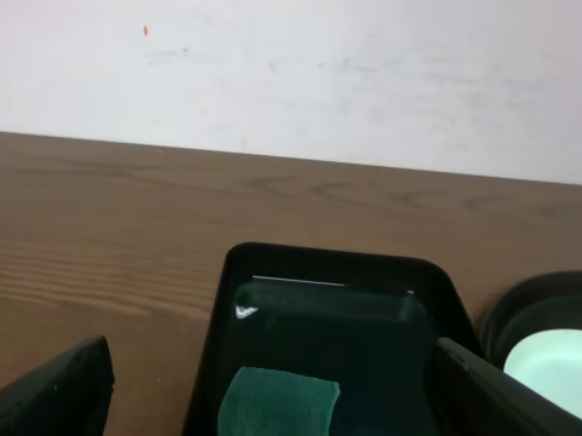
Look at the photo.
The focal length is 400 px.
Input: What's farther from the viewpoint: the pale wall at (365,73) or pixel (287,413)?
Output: the pale wall at (365,73)
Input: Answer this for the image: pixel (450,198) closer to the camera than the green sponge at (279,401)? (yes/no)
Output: no
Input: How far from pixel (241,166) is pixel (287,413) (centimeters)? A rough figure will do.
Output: approximately 40 cm
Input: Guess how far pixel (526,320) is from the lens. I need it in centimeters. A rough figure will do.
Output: approximately 35 cm
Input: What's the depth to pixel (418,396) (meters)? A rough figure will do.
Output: approximately 0.28 m
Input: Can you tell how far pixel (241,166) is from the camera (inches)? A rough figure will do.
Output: approximately 23 in
